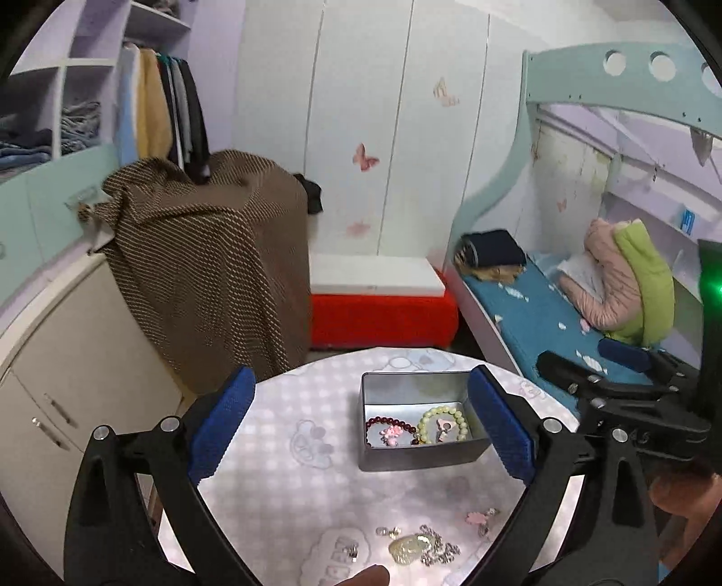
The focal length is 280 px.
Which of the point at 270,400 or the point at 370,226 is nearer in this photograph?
the point at 270,400

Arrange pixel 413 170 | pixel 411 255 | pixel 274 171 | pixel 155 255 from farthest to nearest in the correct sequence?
1. pixel 411 255
2. pixel 413 170
3. pixel 274 171
4. pixel 155 255

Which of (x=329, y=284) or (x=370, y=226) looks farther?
(x=370, y=226)

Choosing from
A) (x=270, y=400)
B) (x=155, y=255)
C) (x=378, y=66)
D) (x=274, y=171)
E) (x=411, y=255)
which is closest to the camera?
(x=270, y=400)

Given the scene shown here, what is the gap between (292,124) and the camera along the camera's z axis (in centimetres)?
104.6

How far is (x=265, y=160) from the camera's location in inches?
34.05

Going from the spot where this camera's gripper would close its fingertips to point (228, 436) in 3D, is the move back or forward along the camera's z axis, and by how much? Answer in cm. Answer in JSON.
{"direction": "back", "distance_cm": 4.9}

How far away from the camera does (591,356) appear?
0.803m

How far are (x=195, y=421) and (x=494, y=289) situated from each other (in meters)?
1.266

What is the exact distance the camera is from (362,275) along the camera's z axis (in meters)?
1.240

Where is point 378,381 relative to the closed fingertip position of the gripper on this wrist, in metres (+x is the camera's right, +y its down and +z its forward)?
(0.019, 0.068, 0.171)

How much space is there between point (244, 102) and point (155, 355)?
1.105 meters

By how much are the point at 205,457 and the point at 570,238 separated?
200.8 centimetres

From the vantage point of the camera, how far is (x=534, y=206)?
132.1cm

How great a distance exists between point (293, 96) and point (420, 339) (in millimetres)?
1281

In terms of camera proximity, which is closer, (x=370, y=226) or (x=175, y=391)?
(x=175, y=391)

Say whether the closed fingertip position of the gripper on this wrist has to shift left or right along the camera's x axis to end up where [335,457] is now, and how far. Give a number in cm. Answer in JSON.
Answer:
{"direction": "left", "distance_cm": 2.8}

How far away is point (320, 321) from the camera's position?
1186mm

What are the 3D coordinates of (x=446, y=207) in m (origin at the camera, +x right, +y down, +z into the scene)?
(0.430, -0.423, 1.318)

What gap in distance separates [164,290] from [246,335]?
26.6 centimetres

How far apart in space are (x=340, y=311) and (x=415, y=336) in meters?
0.387

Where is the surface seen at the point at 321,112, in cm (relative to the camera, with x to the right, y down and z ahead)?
(-17.5, -78.7, 103.2)

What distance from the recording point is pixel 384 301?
1.172 metres

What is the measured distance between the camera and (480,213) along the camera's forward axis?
1.317 metres

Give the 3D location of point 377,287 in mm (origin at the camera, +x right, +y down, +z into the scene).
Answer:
(69, -13, 1180)

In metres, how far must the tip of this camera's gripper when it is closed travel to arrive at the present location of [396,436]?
0.216

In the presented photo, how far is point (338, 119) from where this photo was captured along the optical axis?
1059mm
